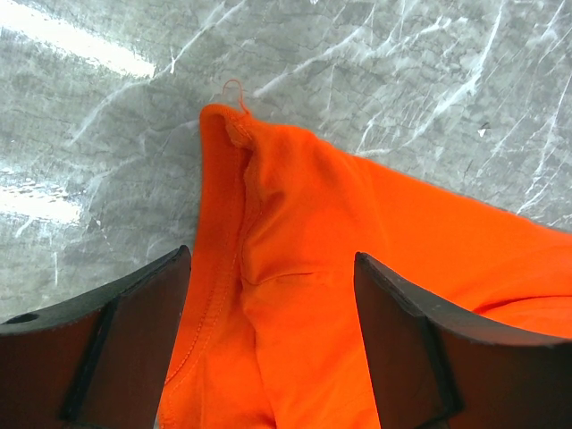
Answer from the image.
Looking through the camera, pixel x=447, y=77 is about 25.7cm away.
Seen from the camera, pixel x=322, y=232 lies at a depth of 24.3cm.
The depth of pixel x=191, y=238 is 21.9cm.
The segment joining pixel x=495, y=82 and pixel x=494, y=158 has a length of 6.4cm.
